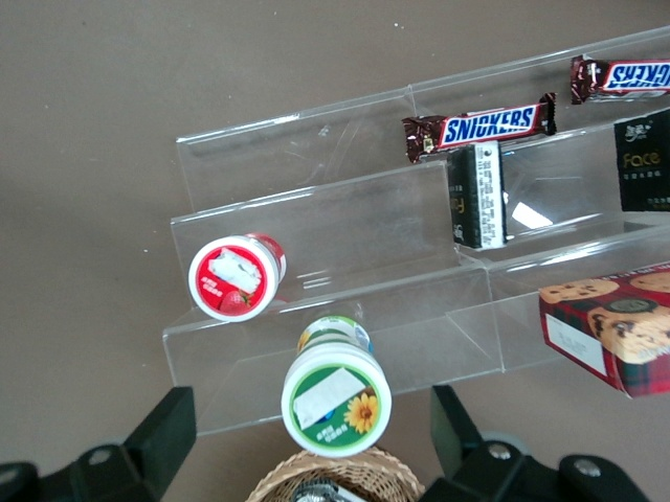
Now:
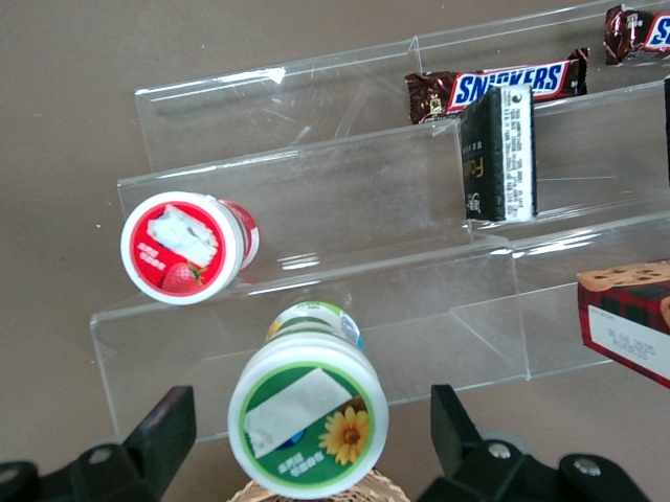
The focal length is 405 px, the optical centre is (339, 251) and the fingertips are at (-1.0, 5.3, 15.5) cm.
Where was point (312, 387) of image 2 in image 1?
[338, 381]
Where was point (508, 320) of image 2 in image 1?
[485, 327]
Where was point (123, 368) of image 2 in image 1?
[187, 370]
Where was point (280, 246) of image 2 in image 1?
[302, 268]
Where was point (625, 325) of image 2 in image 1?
[568, 330]
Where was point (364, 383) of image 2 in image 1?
[374, 377]
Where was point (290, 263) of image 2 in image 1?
[312, 282]
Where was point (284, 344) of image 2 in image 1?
[317, 352]
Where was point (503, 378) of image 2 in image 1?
[482, 371]
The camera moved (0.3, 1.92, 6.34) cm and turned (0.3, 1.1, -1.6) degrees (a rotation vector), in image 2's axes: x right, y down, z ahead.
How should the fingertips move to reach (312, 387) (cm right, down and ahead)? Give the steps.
Match in image 1: (338, 381)
Lens distortion: small
Without the rotation = (338, 381) rotated by (-0.3, -1.1, 1.6) degrees = (327, 383)
Shift in x = 327 − 312 = 15 px
Pixels from centre = 327 − 339 = -12 px
Depth = (focal length × move right − pixels from centre × move ahead) ÷ shift = (405 × 0.3 − (-12) × 6.34) ÷ 15 = (121.5 − (-76.08)) ÷ 15 = 197.58 ÷ 15 = 13.2 cm
Right of the camera = (x − centre x) × depth ÷ focal length = (312 − 339) × 13.2 ÷ 405 = -0.9 cm
Down from the camera = (y − centre y) × depth ÷ focal length = (387 − 251) × 13.2 ÷ 405 = 4.4 cm
From the fingertips = (right, down, depth) − fingertips = (-0.9, 4.4, 13.2) − (-1.0, 5.3, 15.5) = (0.1, -0.9, -2.3) cm
Between the fingers? maybe
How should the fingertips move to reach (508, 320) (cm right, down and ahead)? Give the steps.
Match in image 1: (485, 327)
Lens distortion: small
Without the rotation = (485, 327) rotated by (-0.3, -1.1, 1.6) degrees = (474, 333)
Shift in x = 474 − 508 = -34 px
Pixels from centre = 474 − 339 = 135 px
Depth = (focal length × move right − pixels from centre × move ahead) ÷ shift = (405 × 0.3 − 135 × 6.34) ÷ (-34) = (121.5 − 855.9) ÷ (-34) = -734.4 ÷ (-34) = 21.6 cm
Right of the camera = (x − centre x) × depth ÷ focal length = (508 − 339) × 21.6 ÷ 405 = 9.0 cm
Down from the camera = (y − centre y) × depth ÷ focal length = (320 − 251) × 21.6 ÷ 405 = 3.7 cm
From the fingertips = (right, down, depth) − fingertips = (9.0, 3.7, 21.6) − (-1.0, 5.3, 15.5) = (10.0, -1.6, 6.1) cm
Between the fingers? no
